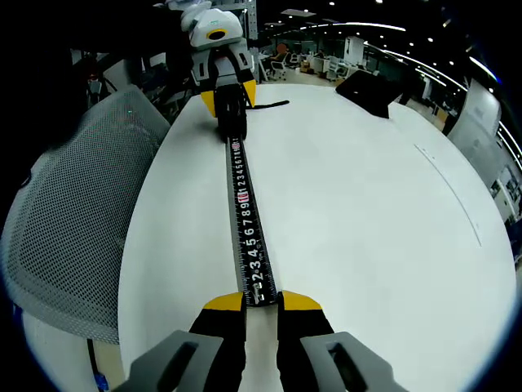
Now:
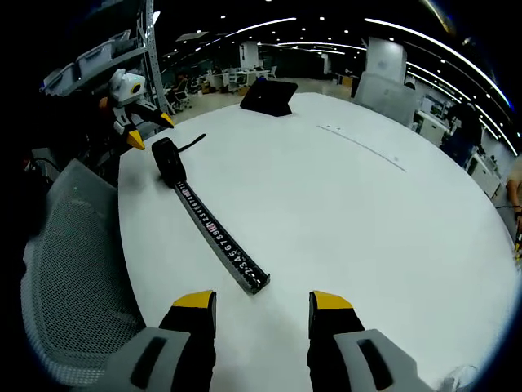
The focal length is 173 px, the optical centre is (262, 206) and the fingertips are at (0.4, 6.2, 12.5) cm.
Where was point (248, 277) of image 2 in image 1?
[252, 286]
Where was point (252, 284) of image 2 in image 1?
[251, 298]
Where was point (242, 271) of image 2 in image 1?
[249, 273]
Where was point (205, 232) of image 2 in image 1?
[232, 199]
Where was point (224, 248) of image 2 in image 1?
[244, 231]
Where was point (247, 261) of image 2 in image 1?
[263, 263]
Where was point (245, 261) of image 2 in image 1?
[260, 261]
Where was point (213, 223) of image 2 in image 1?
[247, 191]
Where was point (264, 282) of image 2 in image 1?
[268, 303]
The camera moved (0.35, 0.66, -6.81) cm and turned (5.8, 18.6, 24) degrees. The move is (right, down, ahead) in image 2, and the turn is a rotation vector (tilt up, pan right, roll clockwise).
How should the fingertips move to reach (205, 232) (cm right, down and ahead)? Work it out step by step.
In image 1: (232, 199)
Lens distortion: too large to triangulate
Depth ≈ 22.0 cm
Right of the camera ≈ -7.6 cm
Down from the camera ≈ 3.4 cm
Offset = (right, down, depth) − fingertips = (-7.6, 3.4, 22.0) − (0.4, 6.2, 12.5) = (-8.0, -2.8, 9.5) cm
If I closed now, would that point be between the fingertips? no
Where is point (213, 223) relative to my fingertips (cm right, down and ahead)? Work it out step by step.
In image 1: (247, 191)
Lens distortion: too large to triangulate
Depth ≈ 22.4 cm
Right of the camera ≈ -6.6 cm
Down from the camera ≈ 2.2 cm
Offset = (right, down, depth) − fingertips = (-6.6, 2.2, 22.4) − (0.4, 6.2, 12.5) = (-7.0, -4.0, 9.9) cm
If I closed now, would that point be between the fingertips? no
